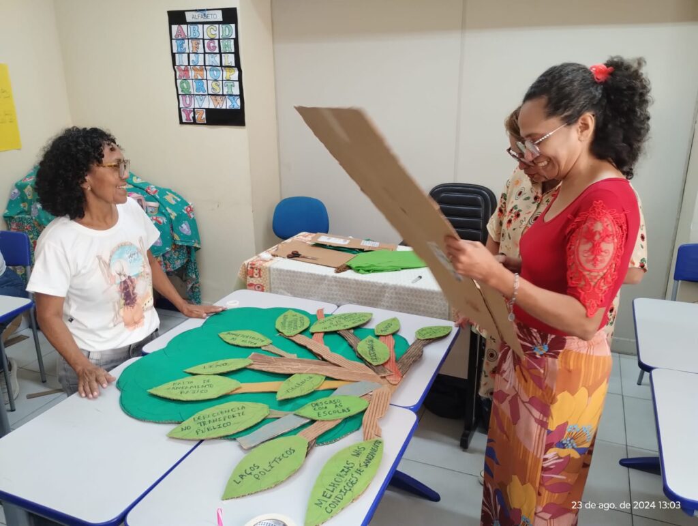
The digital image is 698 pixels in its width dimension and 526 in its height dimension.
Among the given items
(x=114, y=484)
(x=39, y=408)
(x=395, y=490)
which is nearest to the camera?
(x=114, y=484)

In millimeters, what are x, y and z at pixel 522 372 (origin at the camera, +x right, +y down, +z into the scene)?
(439, 278, 1273)

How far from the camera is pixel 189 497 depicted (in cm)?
100

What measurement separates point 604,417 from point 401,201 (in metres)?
2.25

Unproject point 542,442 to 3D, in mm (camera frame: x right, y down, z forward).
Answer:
(481, 446, 1252)

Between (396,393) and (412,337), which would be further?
(412,337)

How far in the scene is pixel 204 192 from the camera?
3.70 meters

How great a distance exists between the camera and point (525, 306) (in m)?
1.04

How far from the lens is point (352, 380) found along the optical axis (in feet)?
4.50

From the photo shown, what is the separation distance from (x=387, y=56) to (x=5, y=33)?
2.53 m

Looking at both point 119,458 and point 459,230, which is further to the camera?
point 459,230

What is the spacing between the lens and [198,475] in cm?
105

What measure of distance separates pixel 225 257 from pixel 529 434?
294 cm

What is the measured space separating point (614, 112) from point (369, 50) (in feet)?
8.36

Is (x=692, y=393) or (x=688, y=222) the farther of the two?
(x=688, y=222)

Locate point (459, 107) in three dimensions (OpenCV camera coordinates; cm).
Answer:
(70, -99, 321)

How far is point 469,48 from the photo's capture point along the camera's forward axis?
3096mm

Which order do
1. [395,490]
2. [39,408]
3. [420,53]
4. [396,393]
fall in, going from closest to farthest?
[396,393], [395,490], [39,408], [420,53]

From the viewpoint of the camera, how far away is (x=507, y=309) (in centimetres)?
107

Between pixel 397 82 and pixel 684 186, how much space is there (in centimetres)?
182

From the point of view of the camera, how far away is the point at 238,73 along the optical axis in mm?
3342

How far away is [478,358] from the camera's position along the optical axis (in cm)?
232

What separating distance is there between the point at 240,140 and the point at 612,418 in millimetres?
2804
